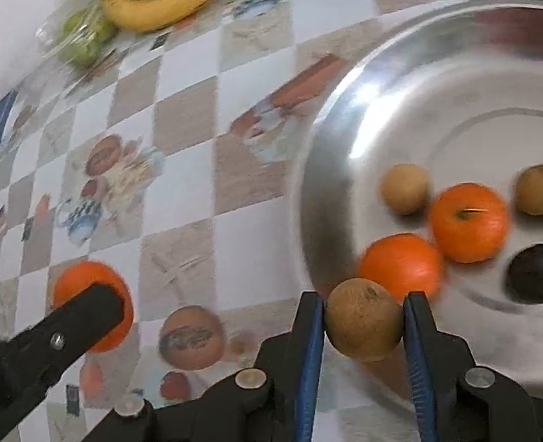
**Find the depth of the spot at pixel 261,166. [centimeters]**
roughly 25.4 centimeters

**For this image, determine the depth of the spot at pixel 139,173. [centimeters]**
roughly 31.3 centimeters

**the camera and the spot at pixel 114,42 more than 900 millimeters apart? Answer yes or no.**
no

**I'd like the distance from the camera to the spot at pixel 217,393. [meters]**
roughly 0.081 meters

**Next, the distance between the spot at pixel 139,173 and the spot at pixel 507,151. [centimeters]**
roughly 26.8 centimeters

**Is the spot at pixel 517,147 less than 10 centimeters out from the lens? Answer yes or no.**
no

